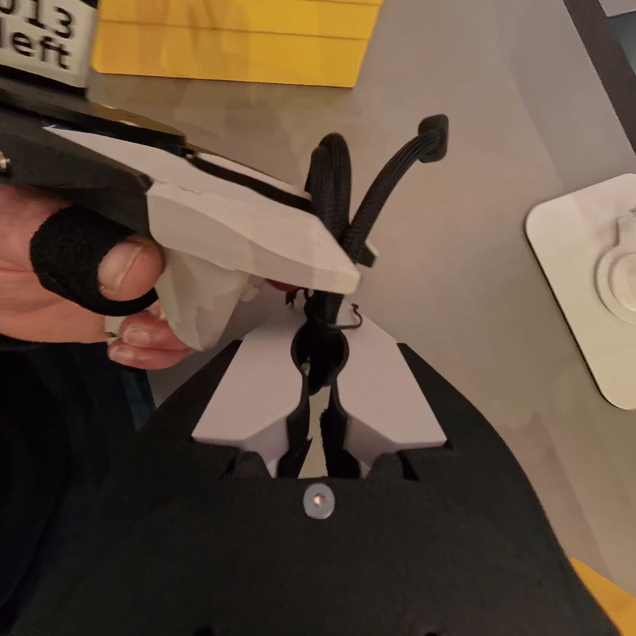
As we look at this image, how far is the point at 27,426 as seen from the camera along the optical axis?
0.21 metres

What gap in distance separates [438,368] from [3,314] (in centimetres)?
30.1

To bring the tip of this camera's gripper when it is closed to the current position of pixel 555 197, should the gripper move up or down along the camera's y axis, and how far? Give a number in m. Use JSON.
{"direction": "up", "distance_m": 0.118}

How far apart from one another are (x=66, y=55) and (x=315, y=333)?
0.15m

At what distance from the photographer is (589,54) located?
0.32 meters

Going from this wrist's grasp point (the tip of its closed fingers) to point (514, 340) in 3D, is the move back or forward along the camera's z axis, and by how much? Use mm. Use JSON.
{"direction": "forward", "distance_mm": 120}

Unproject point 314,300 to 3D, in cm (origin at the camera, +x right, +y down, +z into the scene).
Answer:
(-0.1, -0.7, 10.0)

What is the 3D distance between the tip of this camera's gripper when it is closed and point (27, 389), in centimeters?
25.3

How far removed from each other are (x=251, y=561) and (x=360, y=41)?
1.170 ft

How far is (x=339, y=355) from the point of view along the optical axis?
10.2 centimetres

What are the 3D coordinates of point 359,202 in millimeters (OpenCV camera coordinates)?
(44, -120, 278)

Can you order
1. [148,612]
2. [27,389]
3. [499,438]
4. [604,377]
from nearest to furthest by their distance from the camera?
1. [148,612]
2. [499,438]
3. [27,389]
4. [604,377]

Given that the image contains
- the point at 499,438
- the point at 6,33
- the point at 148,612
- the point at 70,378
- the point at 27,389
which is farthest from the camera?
the point at 70,378

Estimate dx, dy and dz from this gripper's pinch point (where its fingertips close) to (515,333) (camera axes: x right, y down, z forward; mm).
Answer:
(202, 31, 121)

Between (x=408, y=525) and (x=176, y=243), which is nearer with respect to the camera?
(x=408, y=525)

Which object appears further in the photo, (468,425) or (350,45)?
(350,45)

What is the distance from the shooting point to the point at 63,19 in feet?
0.33

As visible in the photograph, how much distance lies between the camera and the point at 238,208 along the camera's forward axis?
0.222ft

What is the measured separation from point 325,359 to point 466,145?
0.32 meters

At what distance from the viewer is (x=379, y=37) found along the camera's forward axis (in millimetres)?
304

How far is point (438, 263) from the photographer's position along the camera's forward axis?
0.28 metres

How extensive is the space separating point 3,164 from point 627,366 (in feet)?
1.49

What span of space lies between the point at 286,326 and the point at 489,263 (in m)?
0.27

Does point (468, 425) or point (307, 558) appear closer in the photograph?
point (307, 558)

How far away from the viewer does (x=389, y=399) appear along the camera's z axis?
75 millimetres

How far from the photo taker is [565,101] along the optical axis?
0.31m

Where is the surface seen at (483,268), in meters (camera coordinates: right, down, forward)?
(0.174, -0.052, 0.280)
